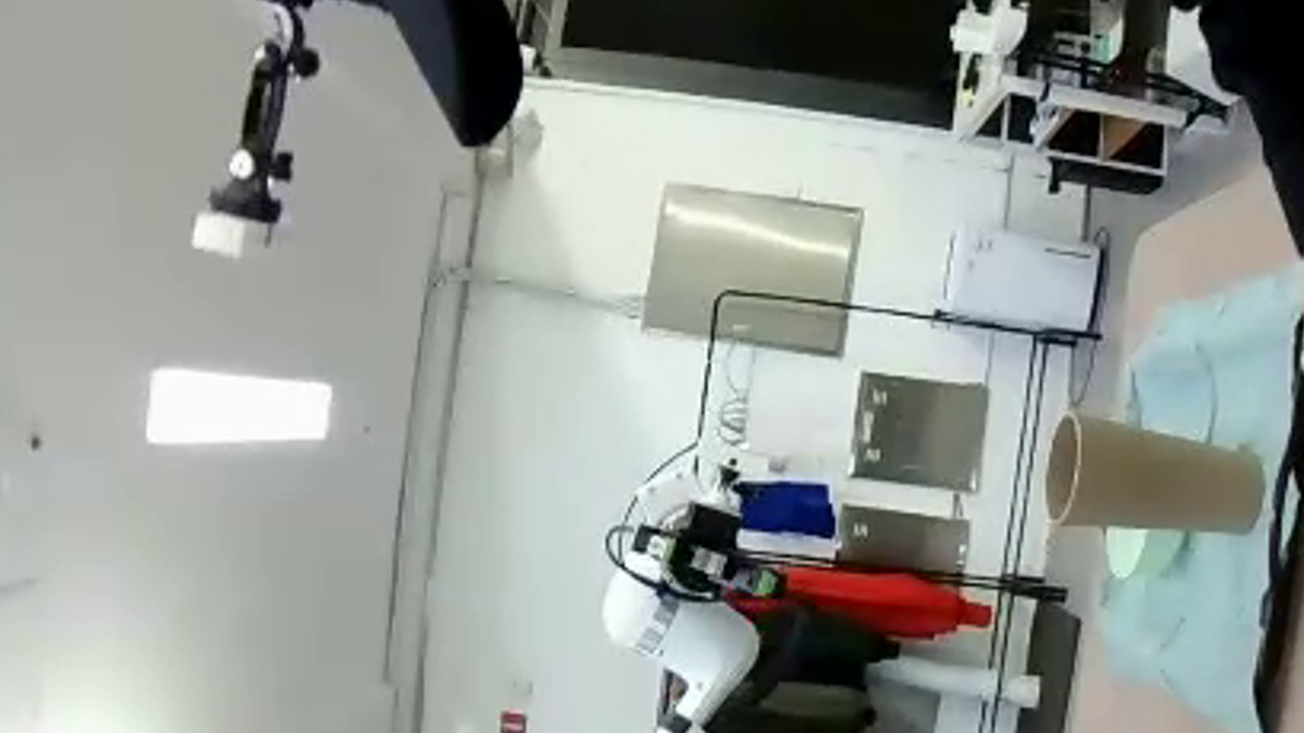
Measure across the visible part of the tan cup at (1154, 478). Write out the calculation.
Real size ≈ 7.0 cm
Endpoints: (1151, 528), (1158, 436)
Size in the image = √((1158 - 1151)² + (528 - 436)²) = 92 px
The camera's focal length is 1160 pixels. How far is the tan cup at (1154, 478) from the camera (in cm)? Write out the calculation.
Depth = focal length × real size / size in the image = 1160 × 7.0 / 92 = 88.3 cm
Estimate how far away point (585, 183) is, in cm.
439.6
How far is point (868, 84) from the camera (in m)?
4.392
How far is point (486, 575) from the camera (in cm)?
438.5
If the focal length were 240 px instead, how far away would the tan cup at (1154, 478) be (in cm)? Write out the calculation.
Depth = focal length × real size / size in the image = 240 × 7.0 / 92 = 18.3 cm
